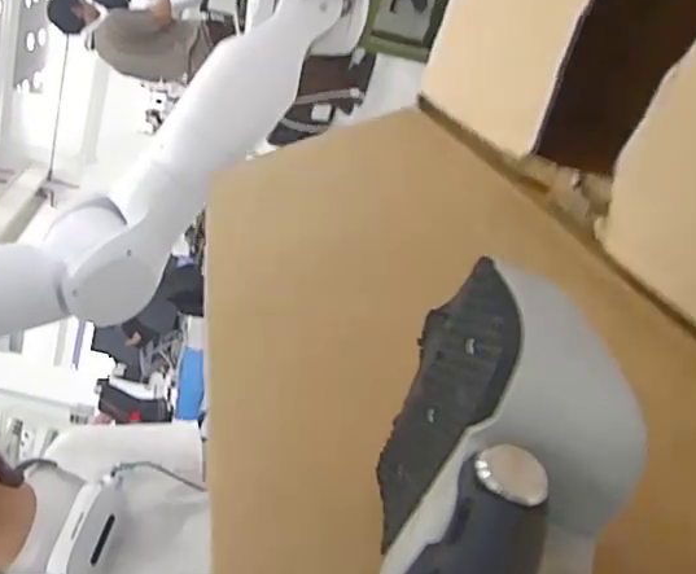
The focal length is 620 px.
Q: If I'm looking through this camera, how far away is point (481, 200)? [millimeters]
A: approximately 260 mm
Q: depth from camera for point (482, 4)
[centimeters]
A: approximately 30.8 cm
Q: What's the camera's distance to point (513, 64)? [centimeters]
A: approximately 27.8 cm
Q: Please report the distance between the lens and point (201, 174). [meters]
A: approximately 0.588 m
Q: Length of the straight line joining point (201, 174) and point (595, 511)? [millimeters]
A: approximately 544 mm
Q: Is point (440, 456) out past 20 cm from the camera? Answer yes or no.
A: no
